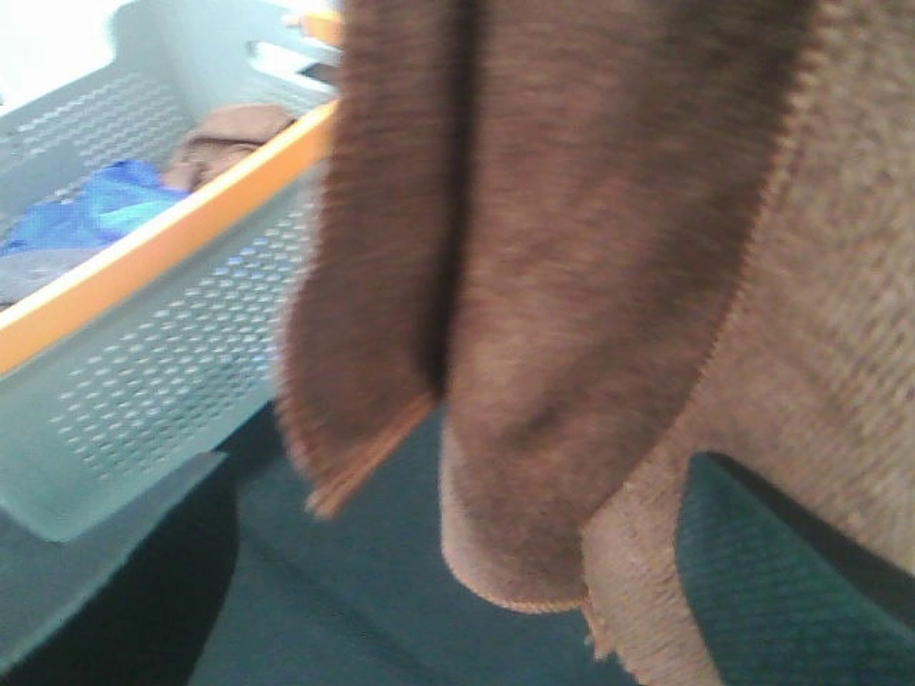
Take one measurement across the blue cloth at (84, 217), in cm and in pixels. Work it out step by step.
Physical size ≈ 11.7 cm
Opposite edges: (18, 252), (159, 178)
Size in the image = √((159 − 18)² + (252 − 178)²) = 159 px
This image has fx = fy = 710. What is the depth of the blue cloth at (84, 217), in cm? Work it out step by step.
Depth = focal length × physical size / size in the image = 710 × 11.7 / 159 = 52.2 cm
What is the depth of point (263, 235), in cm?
42.1
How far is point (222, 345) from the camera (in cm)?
43.4
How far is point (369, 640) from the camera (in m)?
0.389
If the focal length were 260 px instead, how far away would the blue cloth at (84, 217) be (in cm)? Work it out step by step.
Depth = focal length × physical size / size in the image = 260 × 11.7 / 159 = 19.1 cm
